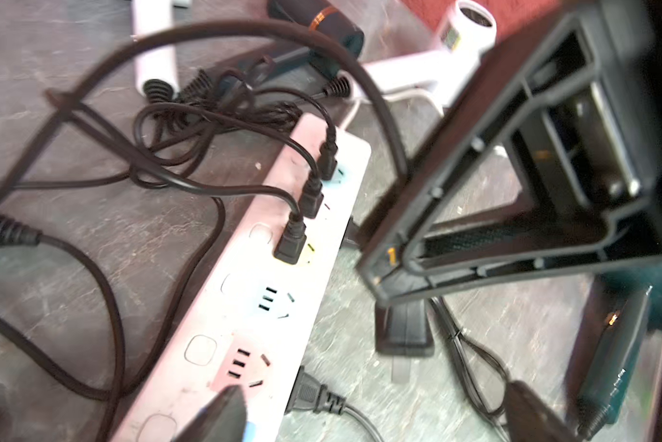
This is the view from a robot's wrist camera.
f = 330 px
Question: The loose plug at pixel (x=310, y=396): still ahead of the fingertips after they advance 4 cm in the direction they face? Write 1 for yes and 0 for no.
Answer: 1

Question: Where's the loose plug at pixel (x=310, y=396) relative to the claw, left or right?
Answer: left

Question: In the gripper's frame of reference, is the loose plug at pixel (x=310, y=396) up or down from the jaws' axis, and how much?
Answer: down 11.0 cm

